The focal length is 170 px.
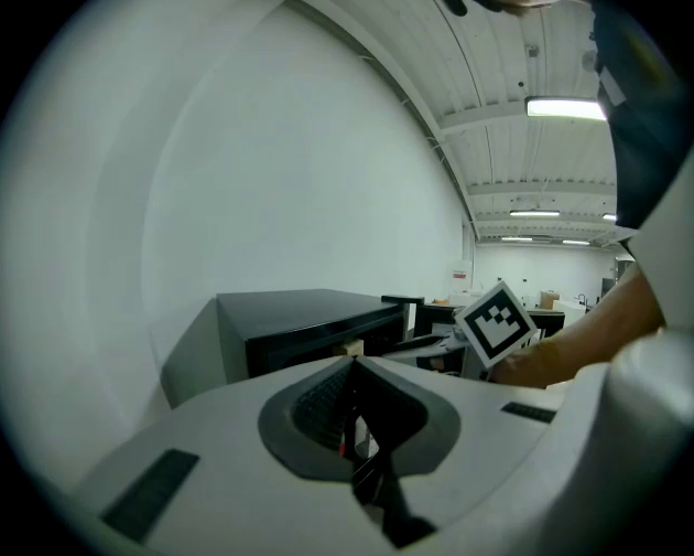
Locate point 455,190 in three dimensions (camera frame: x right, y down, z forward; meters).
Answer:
(2.053, -1.663, 2.598)

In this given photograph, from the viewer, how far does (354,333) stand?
0.845 ft

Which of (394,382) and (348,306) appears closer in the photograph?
(394,382)

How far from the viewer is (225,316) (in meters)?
0.230

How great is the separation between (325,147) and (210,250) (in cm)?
59.6

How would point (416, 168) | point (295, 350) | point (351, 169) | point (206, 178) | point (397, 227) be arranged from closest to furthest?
point (295, 350) < point (206, 178) < point (351, 169) < point (397, 227) < point (416, 168)

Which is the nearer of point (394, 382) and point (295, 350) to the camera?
point (394, 382)

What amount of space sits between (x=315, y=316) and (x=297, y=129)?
2.239 ft

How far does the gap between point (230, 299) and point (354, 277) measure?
53.6 centimetres

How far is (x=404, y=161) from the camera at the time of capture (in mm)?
1101

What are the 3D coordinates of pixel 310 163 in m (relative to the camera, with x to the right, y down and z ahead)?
(-0.142, -0.435, 0.553)

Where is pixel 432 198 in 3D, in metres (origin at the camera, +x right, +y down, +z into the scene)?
(0.917, -0.862, 1.570)

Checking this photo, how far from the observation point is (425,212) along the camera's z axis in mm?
1425

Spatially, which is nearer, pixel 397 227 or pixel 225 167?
pixel 225 167

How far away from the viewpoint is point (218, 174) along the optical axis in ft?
1.133

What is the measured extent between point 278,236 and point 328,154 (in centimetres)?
42.9

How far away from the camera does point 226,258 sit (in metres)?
0.396

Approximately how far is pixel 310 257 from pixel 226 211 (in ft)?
1.021

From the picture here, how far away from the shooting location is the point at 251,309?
0.841 feet

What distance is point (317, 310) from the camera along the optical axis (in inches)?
10.99

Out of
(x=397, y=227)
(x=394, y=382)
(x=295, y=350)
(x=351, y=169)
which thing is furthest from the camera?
(x=397, y=227)

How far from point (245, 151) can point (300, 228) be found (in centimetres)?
30.7

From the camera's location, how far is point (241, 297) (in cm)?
35.8
